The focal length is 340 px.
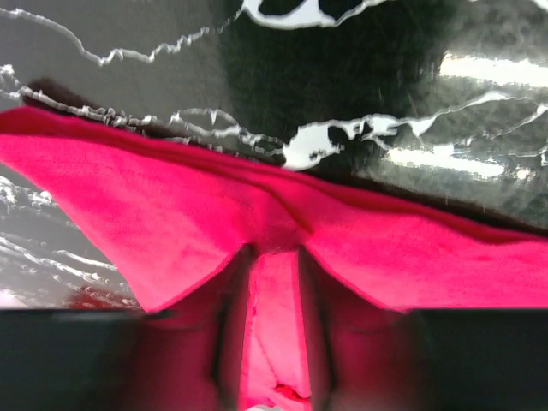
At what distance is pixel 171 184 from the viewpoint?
14.3 cm

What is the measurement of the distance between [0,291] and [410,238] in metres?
0.636

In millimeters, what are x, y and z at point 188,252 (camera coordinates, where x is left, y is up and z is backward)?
(49, -24, -185)

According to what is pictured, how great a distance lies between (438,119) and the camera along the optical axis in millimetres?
95

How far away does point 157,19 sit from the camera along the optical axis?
0.095m

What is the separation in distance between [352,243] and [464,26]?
0.090m

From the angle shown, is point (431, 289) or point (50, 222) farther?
point (50, 222)

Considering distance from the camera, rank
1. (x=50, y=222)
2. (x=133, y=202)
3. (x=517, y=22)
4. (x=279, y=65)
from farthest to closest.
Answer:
(x=50, y=222) → (x=133, y=202) → (x=279, y=65) → (x=517, y=22)

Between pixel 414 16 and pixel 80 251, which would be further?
pixel 80 251

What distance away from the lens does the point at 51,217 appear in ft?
0.762

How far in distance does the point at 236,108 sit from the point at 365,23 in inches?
1.91

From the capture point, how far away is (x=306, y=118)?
10.8 centimetres

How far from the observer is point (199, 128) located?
125 mm

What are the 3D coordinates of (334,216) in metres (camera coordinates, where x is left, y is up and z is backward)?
(-0.023, -0.003, -0.133)

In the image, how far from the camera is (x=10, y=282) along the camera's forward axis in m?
0.454

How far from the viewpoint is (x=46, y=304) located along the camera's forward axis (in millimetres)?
508

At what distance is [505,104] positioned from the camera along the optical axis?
0.087 meters

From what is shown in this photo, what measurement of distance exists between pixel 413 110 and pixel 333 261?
8.6 cm

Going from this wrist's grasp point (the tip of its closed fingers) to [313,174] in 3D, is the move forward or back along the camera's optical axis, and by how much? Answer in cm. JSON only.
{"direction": "back", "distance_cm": 2.2}

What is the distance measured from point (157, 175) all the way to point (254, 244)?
2.14 inches

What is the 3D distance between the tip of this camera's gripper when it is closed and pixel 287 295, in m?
0.063

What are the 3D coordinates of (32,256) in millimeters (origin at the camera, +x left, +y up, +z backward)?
(239, -46, -322)

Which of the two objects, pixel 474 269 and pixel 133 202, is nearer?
pixel 474 269

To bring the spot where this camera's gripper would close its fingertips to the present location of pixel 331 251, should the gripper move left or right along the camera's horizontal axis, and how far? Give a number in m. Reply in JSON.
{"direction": "right", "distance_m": 0.027}

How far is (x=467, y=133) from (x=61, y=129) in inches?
5.76

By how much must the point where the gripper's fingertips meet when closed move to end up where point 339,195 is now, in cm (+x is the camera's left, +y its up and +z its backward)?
(-2.5, 2.4, 2.3)

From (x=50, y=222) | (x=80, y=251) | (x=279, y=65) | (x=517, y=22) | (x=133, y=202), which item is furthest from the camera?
(x=80, y=251)
